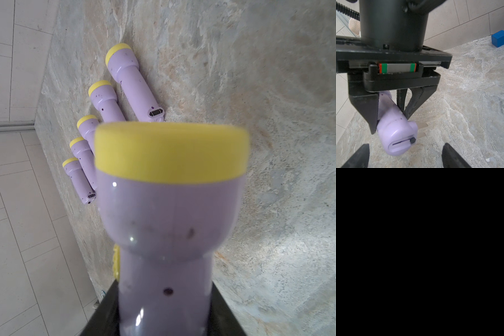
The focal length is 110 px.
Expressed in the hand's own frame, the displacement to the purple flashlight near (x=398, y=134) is 1 centimetre left, 0 centimetres up and 1 centimetre forward.
